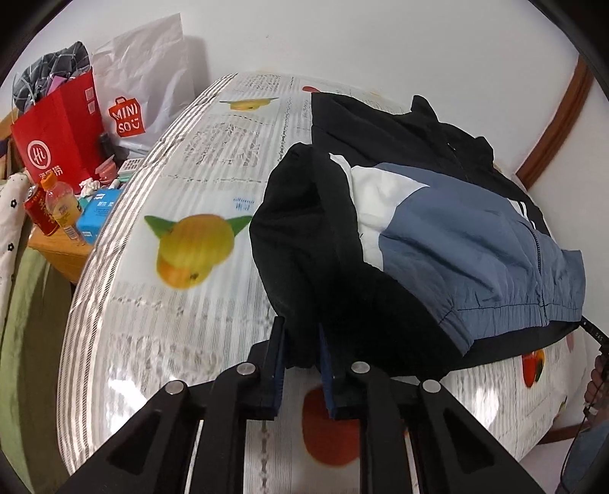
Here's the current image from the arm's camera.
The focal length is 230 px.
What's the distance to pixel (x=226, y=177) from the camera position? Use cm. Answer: I'd say 18.7 centimetres.
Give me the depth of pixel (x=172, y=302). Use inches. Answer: It's 4.9 inches away.
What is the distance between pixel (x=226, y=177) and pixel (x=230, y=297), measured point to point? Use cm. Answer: 11.1 centimetres
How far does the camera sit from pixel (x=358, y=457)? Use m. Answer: Depth: 0.098 metres.
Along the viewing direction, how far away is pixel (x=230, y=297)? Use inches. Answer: Somewhere near 5.3 inches.
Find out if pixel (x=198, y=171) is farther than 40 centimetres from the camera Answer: No
